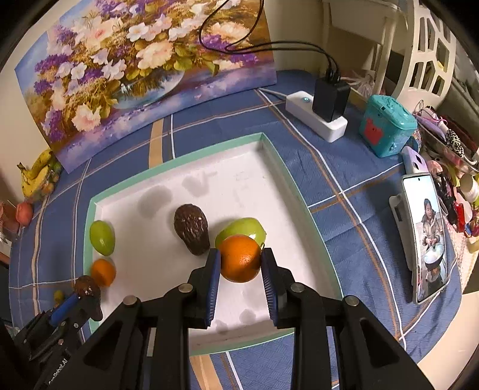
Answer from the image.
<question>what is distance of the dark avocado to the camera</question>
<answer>18.6 cm</answer>
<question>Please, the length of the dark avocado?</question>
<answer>5.8 cm</answer>
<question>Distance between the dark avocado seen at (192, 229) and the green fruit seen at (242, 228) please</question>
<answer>5.5 cm</answer>
